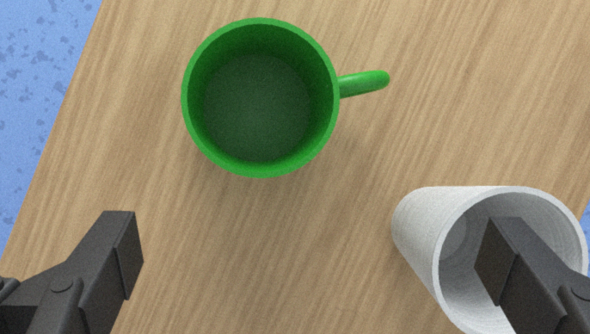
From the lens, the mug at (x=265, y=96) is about 11.4 in away.
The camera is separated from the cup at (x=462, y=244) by 12.3 in.
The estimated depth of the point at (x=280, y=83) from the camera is 11.5 in.
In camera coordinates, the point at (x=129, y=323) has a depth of 11.6 in.
